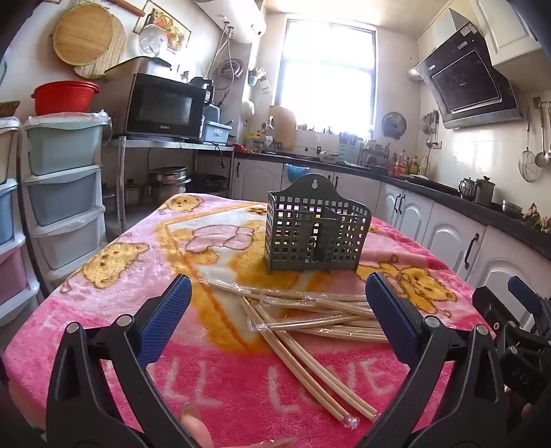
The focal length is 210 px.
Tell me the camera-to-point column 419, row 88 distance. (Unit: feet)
5.5 feet.

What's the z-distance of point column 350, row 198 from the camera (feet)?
5.5 feet.

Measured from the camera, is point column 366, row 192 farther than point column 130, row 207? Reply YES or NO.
YES.

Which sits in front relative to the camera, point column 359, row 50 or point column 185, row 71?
Point column 185, row 71.

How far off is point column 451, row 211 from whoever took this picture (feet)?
2.1 feet.

